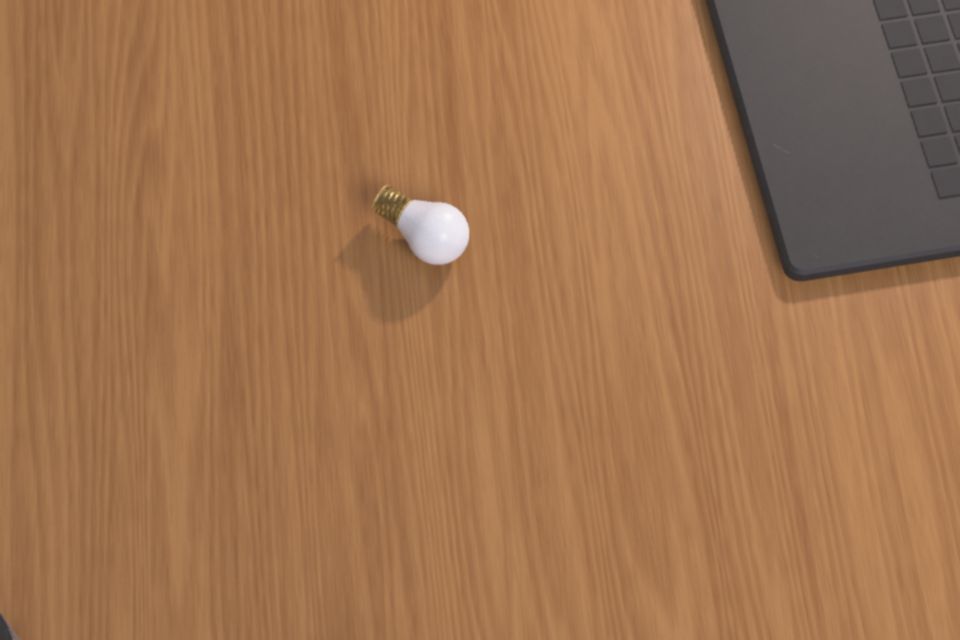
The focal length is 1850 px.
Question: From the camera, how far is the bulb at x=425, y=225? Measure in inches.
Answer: 37.1

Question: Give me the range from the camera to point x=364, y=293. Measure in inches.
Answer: 37.8

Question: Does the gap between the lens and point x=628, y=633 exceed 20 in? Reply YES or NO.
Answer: YES

